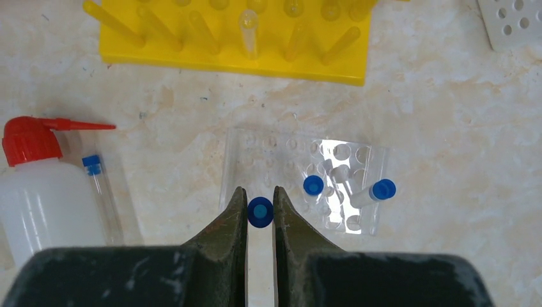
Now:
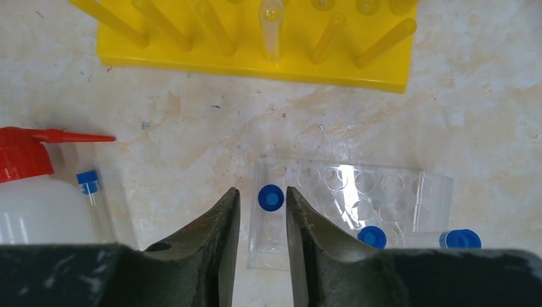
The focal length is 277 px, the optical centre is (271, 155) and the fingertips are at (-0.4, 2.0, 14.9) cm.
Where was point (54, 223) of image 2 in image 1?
[64, 201]
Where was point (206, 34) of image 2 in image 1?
[194, 36]
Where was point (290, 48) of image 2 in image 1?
[266, 49]
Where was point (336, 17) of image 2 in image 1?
[299, 25]
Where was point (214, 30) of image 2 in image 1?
[202, 34]
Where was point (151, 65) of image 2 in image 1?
[147, 62]
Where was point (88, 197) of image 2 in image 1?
[92, 178]
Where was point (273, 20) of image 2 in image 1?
[250, 27]
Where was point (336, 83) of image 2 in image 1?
[306, 78]
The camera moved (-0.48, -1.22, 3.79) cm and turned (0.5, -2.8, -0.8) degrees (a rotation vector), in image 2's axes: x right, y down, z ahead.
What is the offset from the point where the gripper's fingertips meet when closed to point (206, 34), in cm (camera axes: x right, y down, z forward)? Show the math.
Same point in image 1: (194, 36)
Lens distortion: small
Corrected for the turn = (194, 36) rotated by (-0.5, 2.8, 0.8) degrees = (210, 39)
Parallax in y = 39 - 34 = 5 px, too small to triangulate
Estimated depth ≈ 19.9 cm
Right of the camera = (x - centre x) · depth / focal length = (206 - 271) · 19.9 / 277 = -4.7 cm
Down from the camera = (y - centre y) · depth / focal length = (34 - 155) · 19.9 / 277 = -8.7 cm
From the fingertips = (right, down, depth) - fingertips = (-4.7, -8.7, 19.9) - (-0.4, 2.0, 14.9) = (-4.3, -10.7, 5.0) cm
If I closed now, would that point be between the fingertips? no
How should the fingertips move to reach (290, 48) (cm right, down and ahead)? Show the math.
Same point in image 1: (266, 49)
Lens distortion: small
Corrected for the turn = (266, 49) rotated by (-0.5, 2.8, 0.8) degrees = (281, 52)
Parallax in x = 281 - 290 = -9 px, too small to triangulate
Estimated depth ≈ 19.9 cm
Right of the camera = (x - centre x) · depth / focal length = (290 - 271) · 19.9 / 277 = 1.4 cm
Down from the camera = (y - centre y) · depth / focal length = (48 - 155) · 19.9 / 277 = -7.7 cm
From the fingertips = (right, down, depth) - fingertips = (1.4, -7.7, 19.9) - (-0.4, 2.0, 14.9) = (1.8, -9.7, 5.0) cm
If I closed now, would that point be between the fingertips? no
